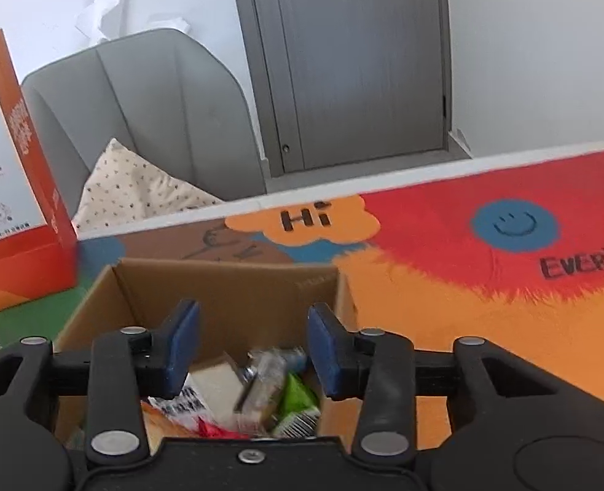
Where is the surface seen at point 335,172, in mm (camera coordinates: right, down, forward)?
(150, -325, 2038)

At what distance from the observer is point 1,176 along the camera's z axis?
346mm

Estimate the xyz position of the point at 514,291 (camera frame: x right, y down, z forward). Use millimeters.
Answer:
(181, 42, 360)

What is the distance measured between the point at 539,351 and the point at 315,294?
0.182m

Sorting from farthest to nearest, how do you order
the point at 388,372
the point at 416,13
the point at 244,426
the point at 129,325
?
the point at 416,13 > the point at 129,325 > the point at 244,426 > the point at 388,372

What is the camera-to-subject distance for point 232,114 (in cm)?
88.8

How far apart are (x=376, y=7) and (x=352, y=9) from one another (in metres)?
0.100

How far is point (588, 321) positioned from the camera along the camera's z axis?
0.317m

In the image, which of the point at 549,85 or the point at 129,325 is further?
the point at 549,85

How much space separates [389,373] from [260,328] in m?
0.220

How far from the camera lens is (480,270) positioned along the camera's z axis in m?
0.387

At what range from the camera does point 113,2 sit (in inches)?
57.52

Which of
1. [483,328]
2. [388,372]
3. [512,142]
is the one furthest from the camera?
[512,142]

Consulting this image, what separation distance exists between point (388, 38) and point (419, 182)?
1491mm

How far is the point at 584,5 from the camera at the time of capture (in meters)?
0.863

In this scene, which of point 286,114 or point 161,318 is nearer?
point 161,318

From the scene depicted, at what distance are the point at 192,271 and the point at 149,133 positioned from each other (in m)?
0.685

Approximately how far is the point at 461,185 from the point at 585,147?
223 mm

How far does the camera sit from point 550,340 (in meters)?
0.313

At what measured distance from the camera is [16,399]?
63 mm

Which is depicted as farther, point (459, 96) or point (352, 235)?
point (459, 96)

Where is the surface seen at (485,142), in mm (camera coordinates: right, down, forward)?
(736, -392, 1695)

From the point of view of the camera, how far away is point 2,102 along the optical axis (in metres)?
0.321
